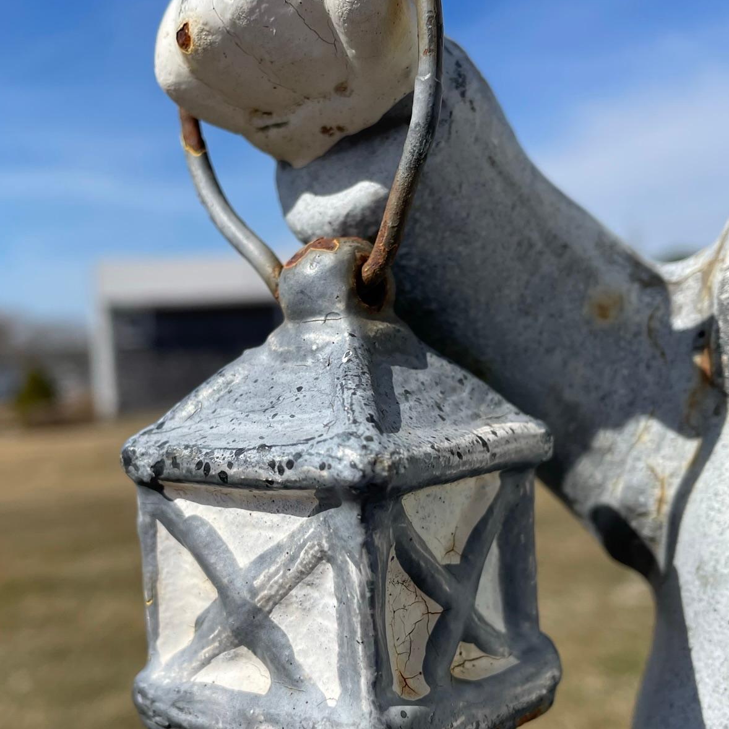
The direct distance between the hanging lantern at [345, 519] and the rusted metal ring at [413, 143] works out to 9 centimeters.
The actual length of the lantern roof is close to 10 centimeters.
